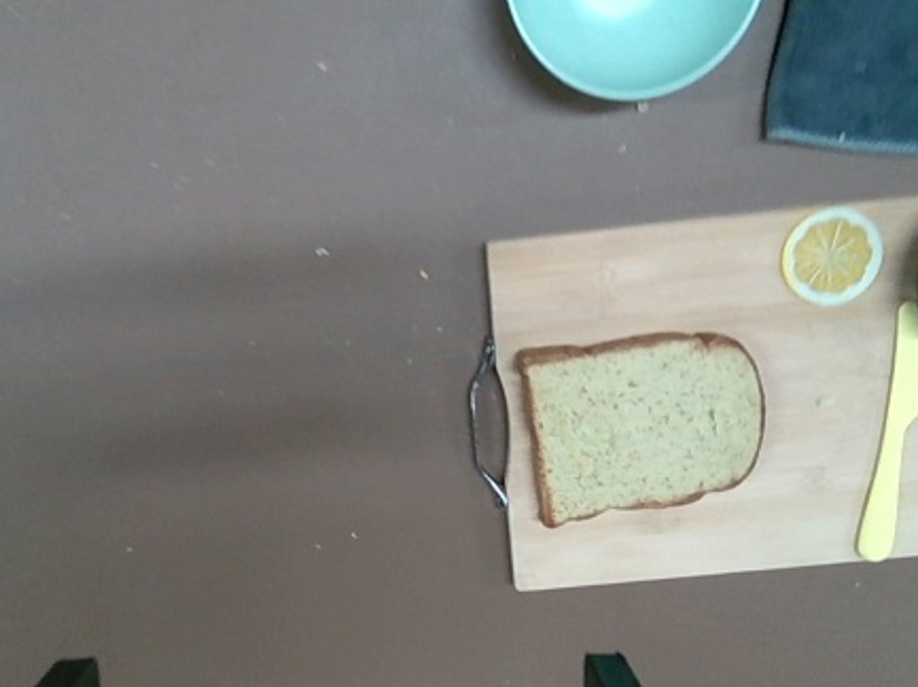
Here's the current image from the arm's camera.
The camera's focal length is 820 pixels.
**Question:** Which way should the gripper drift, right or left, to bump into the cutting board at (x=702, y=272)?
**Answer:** right

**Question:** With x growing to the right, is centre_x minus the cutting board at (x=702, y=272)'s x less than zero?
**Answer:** yes

